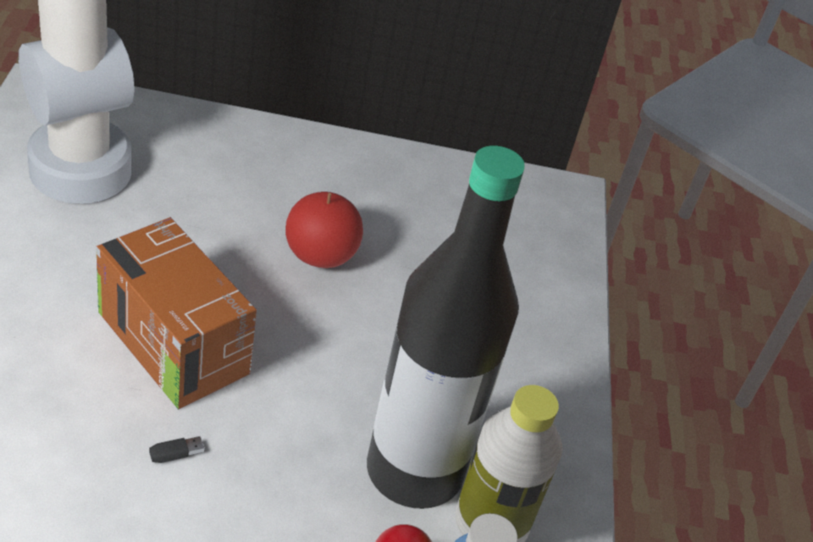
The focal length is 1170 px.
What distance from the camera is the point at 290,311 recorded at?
3.235 ft

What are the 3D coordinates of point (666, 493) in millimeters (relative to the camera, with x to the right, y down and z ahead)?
(456, 390, 2053)

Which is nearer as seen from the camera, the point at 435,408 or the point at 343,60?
the point at 435,408

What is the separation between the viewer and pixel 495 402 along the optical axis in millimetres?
950

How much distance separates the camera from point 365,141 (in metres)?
1.17

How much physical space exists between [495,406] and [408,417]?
6.47 inches

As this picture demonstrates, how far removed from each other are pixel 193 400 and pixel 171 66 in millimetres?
705

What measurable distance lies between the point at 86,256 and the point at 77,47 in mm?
175

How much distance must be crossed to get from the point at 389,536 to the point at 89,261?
0.37 m

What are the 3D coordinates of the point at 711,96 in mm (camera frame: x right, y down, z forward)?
(559, -320, 2139)

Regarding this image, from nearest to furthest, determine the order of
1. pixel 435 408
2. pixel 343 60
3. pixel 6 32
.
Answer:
pixel 435 408, pixel 343 60, pixel 6 32

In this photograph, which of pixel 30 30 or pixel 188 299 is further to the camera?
pixel 30 30

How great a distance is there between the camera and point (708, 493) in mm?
2068

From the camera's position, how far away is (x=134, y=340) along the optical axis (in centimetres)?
91.1

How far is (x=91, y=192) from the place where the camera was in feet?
3.37

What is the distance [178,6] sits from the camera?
142.8cm

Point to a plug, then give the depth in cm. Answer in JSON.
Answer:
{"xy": [175, 449], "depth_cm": 85.6}

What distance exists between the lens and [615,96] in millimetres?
2918
